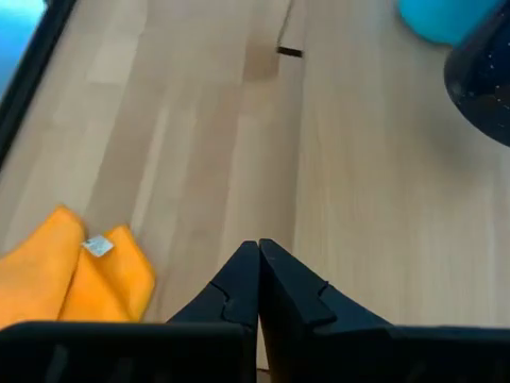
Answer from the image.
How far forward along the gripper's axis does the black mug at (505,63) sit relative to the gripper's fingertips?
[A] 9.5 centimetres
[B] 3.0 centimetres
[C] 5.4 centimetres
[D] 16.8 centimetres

A

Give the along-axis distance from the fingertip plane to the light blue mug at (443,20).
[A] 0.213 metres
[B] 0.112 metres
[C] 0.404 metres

A

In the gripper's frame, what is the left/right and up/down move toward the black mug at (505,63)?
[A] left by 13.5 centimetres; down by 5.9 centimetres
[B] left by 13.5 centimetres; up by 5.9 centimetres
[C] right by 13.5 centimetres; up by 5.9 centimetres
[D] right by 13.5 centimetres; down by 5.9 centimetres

C

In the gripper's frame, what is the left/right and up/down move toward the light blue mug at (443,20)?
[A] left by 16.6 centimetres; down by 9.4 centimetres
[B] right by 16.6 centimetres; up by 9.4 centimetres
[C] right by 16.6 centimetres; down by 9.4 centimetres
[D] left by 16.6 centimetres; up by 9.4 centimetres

B

